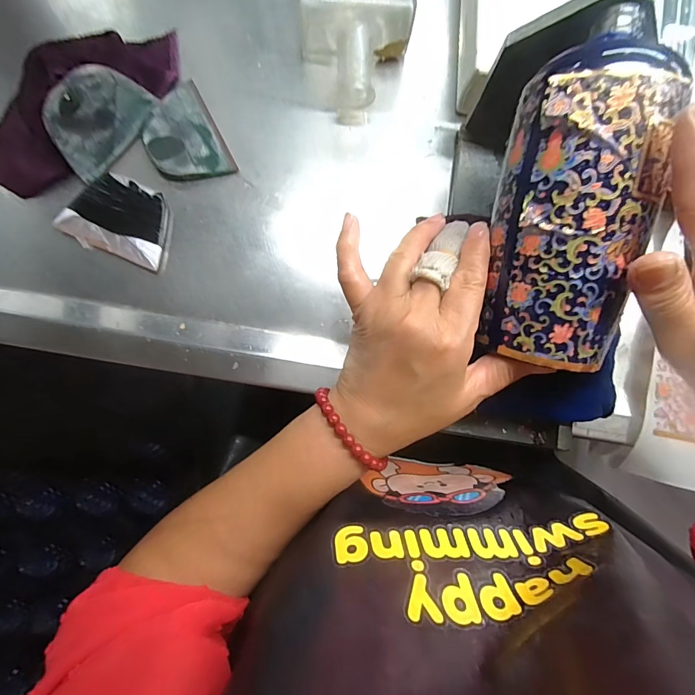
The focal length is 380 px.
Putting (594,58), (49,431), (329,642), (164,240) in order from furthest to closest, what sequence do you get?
(49,431), (164,240), (594,58), (329,642)

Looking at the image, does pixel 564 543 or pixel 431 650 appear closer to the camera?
pixel 431 650

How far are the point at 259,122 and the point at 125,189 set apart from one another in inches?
4.80

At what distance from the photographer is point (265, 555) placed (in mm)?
243

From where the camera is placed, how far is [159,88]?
309mm

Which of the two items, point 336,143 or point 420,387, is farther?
point 336,143

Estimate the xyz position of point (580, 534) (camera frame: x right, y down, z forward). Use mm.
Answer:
(129, 103, 213)

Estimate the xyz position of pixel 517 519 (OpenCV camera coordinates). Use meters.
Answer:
(0.101, 0.102, 0.229)

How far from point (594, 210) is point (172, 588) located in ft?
1.020

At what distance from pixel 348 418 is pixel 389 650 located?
0.111 metres

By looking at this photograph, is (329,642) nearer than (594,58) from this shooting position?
Yes

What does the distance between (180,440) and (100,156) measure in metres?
0.624

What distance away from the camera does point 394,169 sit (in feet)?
1.072

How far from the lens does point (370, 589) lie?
182 mm

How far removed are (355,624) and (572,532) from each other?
0.133 metres

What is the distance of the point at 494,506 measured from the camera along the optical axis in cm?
23.6

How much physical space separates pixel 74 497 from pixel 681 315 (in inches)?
36.15

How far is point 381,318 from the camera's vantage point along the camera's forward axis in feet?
0.719

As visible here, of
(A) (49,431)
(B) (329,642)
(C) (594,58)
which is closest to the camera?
(B) (329,642)

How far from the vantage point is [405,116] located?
32.7 cm

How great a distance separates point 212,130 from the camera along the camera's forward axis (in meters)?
0.312

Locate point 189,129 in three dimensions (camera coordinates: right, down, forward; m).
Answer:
(-0.129, -0.178, 0.309)

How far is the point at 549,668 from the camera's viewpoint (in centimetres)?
14.4
